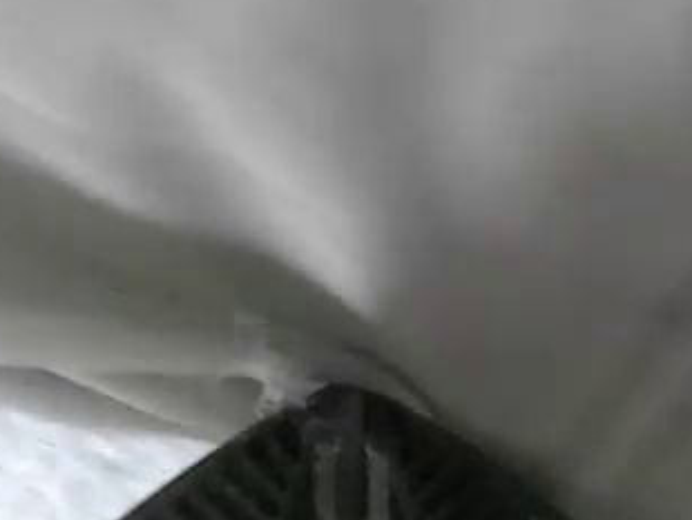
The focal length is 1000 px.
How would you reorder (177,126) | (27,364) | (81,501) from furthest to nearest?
(81,501) > (27,364) > (177,126)

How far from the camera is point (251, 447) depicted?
0.384 ft

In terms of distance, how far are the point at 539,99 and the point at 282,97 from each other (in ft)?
0.092

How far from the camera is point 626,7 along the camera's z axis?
0.092 meters

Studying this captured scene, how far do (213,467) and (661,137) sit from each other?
0.195 ft

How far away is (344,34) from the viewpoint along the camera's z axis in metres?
0.102

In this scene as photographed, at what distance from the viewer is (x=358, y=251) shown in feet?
0.389

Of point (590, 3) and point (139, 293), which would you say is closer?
point (590, 3)

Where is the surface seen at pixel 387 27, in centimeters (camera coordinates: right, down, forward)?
(0.4, -2.3, 10.0)

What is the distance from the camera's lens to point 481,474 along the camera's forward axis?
11.2 centimetres

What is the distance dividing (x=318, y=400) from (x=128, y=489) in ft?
0.176

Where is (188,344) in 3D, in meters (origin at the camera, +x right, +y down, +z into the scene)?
(-0.021, 0.011, 0.136)

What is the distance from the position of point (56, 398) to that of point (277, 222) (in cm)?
5.0

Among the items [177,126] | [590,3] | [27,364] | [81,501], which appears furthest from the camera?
[81,501]

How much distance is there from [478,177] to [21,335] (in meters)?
0.070

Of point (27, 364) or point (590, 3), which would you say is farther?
point (27, 364)

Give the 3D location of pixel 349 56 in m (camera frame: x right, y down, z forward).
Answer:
(0.000, -0.021, 0.103)

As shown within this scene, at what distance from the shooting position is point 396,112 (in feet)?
0.345

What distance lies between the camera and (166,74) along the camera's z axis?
0.113m

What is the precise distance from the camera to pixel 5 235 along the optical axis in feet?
0.446

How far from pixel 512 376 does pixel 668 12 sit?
5.0 centimetres

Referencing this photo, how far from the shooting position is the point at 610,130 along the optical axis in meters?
0.100

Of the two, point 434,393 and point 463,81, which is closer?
point 463,81
